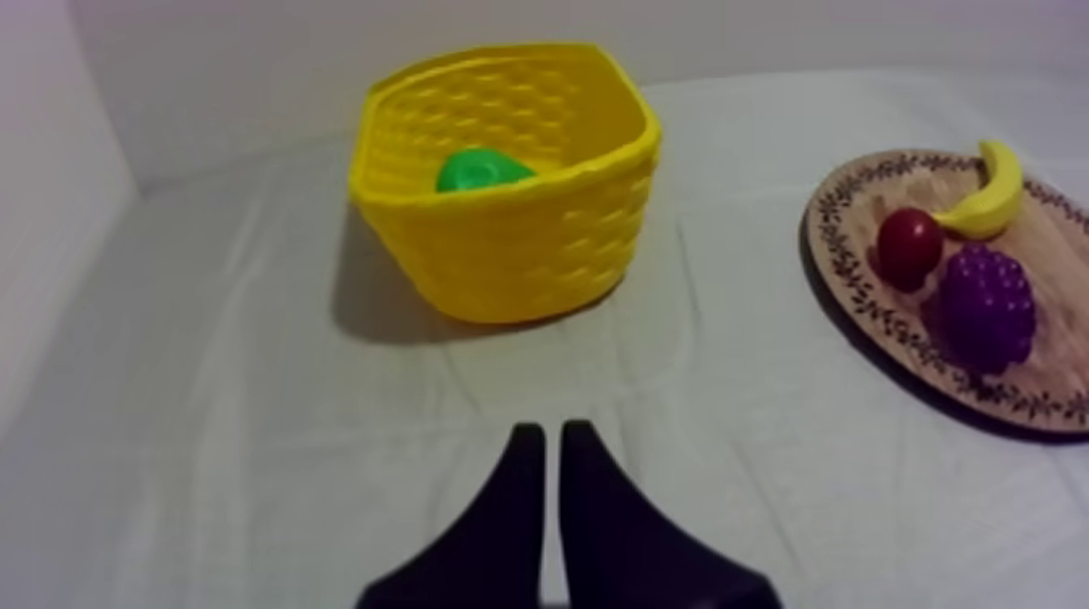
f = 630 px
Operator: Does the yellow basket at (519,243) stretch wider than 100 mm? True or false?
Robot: true
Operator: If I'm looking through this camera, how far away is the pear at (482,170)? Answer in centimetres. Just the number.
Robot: 45.3
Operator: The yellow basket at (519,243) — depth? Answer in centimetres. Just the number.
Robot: 35.3
